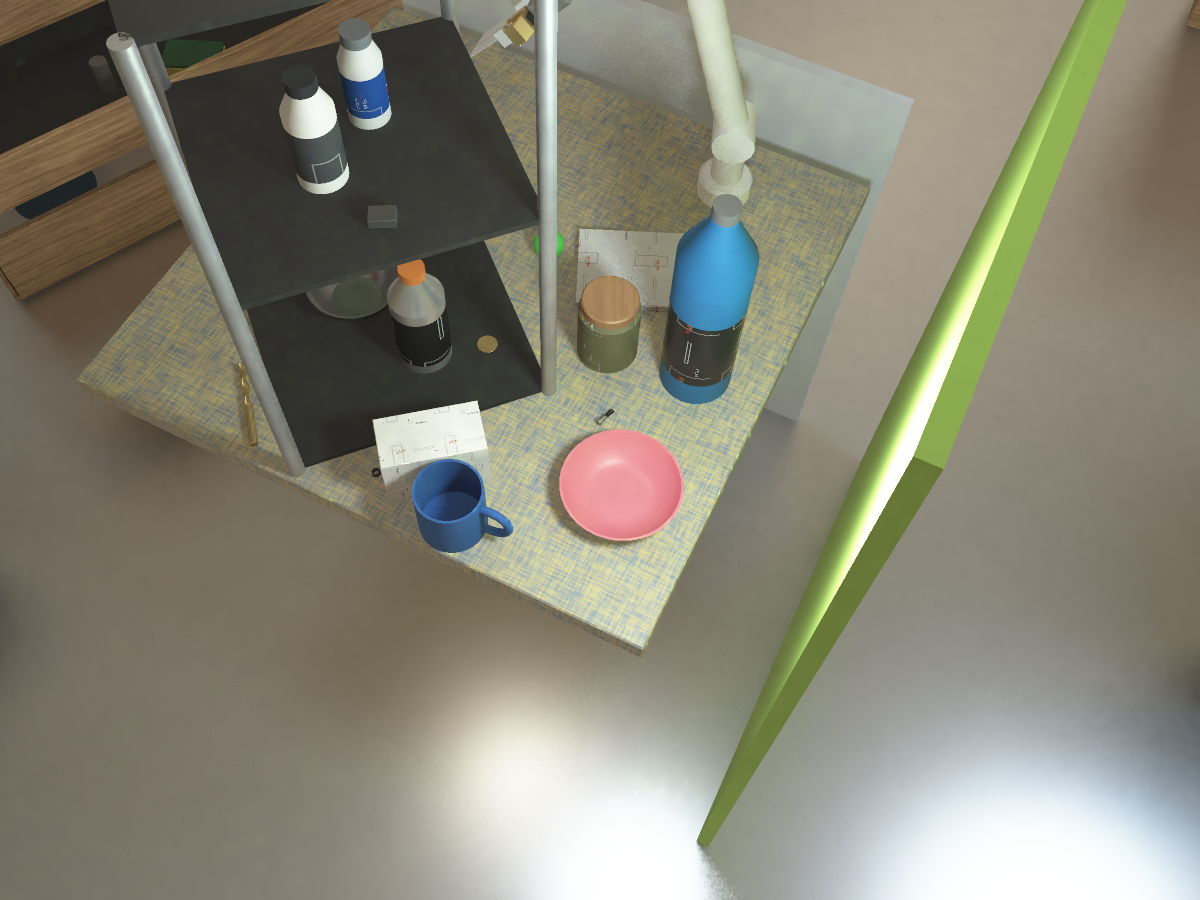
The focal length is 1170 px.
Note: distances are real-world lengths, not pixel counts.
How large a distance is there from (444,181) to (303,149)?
140 mm

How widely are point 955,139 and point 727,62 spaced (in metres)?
1.385

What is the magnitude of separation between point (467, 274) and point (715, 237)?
0.418m

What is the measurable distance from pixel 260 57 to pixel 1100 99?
1.845 metres

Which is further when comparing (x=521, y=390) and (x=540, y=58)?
(x=521, y=390)

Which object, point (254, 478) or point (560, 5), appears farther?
point (254, 478)

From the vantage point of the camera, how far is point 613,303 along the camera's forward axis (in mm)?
1351

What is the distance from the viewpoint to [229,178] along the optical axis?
1149 millimetres

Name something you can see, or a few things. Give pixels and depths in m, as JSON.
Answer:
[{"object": "box", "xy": [429, 443], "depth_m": 1.289}, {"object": "bottle", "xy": [312, 132], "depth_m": 1.071}]

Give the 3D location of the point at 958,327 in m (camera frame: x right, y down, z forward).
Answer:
(0.264, -0.090, 0.860)

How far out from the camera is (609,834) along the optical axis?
1.835 m

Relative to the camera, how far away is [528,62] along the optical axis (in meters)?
1.684

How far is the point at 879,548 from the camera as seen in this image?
32.91 inches

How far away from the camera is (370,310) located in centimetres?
145.2

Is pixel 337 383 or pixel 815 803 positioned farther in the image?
pixel 815 803

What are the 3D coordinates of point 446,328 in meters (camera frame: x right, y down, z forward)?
(-0.180, -0.143, 1.372)

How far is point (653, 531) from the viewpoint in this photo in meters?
1.295

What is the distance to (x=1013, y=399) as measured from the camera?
225.1 centimetres
